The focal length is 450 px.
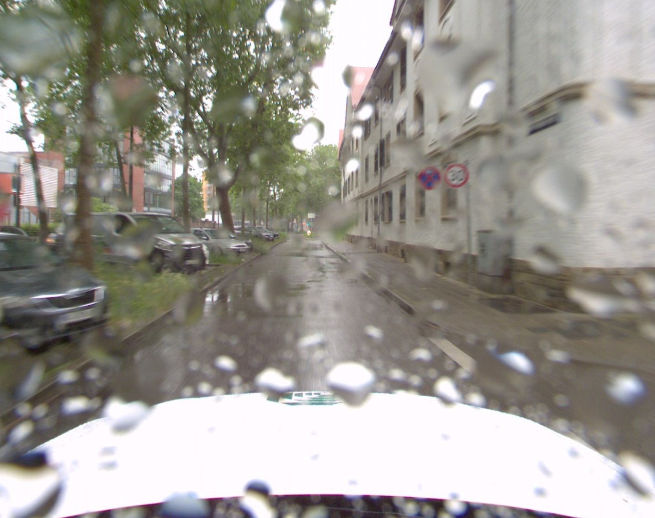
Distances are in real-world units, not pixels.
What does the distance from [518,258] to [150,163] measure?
28.9 m

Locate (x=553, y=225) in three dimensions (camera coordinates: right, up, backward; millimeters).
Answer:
(4034, 607, -8340)

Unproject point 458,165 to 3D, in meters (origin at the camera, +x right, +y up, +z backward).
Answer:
(3.09, 2.22, -10.79)

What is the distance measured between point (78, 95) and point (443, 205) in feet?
33.0

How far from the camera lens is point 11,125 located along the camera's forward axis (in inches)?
787

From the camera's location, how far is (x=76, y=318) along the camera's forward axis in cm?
552

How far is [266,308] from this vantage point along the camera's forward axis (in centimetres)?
794

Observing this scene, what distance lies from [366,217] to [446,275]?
19.8m

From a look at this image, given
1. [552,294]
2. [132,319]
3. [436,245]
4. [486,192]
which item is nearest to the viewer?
[132,319]

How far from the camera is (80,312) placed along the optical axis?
5.46m

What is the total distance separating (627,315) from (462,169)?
480cm

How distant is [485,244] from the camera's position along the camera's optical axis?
10.5 metres

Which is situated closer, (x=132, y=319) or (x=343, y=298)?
(x=132, y=319)

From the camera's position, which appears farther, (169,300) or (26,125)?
(26,125)

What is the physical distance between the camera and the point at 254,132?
2320 centimetres

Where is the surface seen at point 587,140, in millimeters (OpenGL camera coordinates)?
(4336, 1972, -7699)

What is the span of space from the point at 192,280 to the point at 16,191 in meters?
29.8

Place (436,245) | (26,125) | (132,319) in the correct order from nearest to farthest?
(132,319) < (436,245) < (26,125)

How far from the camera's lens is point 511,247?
10.0 meters

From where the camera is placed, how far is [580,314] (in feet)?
24.2

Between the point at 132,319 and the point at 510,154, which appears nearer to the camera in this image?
the point at 132,319

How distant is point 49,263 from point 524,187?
28.1ft

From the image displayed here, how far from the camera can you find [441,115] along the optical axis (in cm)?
1328
